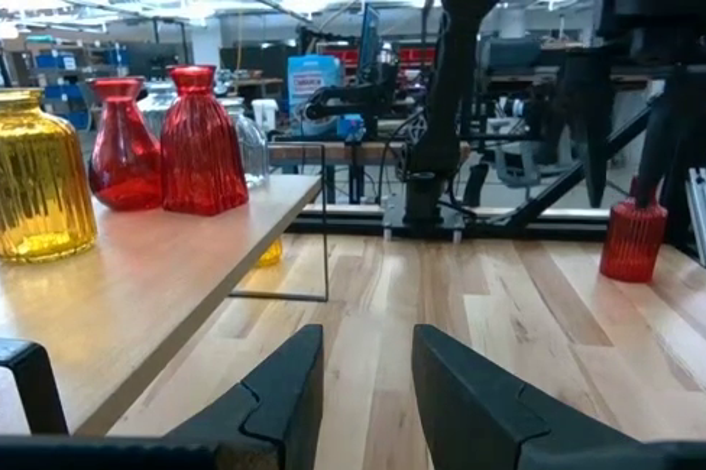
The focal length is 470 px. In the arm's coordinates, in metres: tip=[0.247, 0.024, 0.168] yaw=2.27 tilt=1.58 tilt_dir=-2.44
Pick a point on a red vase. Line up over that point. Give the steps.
Red vase: pixel (204, 190)
Going straight down, the gripper lands: below the picture
Gap right in the picture ≈ -0.110 m
Gap up in the picture ≈ 0.262 m
Picture right, in the arm's axes = (cos(yaw), sin(yaw)) = (cos(2.27), sin(2.27)) = (-0.644, 0.765)
Picture up, in the arm's axes = (-sin(yaw), cos(yaw)) = (-0.765, -0.644)
Move = gap right · picture right + gap up · picture up = -0.110 · (-0.644, 0.765) + 0.262 · (-0.765, -0.644) = (-0.130, -0.253) m
New position = tip + move = (0.247, 0.024) + (-0.130, -0.253) = (0.117, -0.229) m
Length of the move = √((-0.130)² + (-0.253)²) = 0.284 m
Lined up to begin with (within 0.02 m)? 0.284 ≥ 0.02, so no
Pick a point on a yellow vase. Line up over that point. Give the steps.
Yellow vase: pixel (18, 143)
Going straight down, the gripper lands: below the picture
Gap right in the picture ≈ -0.177 m
Gap up in the picture ≈ 0.158 m
Picture right, in the arm's axes = (cos(yaw), sin(yaw)) = (cos(2.27), sin(2.27)) = (-0.644, 0.765)
Picture up, in the arm's axes = (-sin(yaw), cos(yaw)) = (-0.765, -0.644)
Move = gap right · picture right + gap up · picture up = -0.177 · (-0.644, 0.765) + 0.158 · (-0.765, -0.644) = (-0.007, -0.237) m
New position = tip + move = (0.247, 0.024) + (-0.007, -0.237) = (0.240, -0.213) m
Length of the move = √((-0.007)² + (-0.237)²) = 0.237 m
Lined up to begin with (within 0.02 m)? 0.237 ≥ 0.02, so no
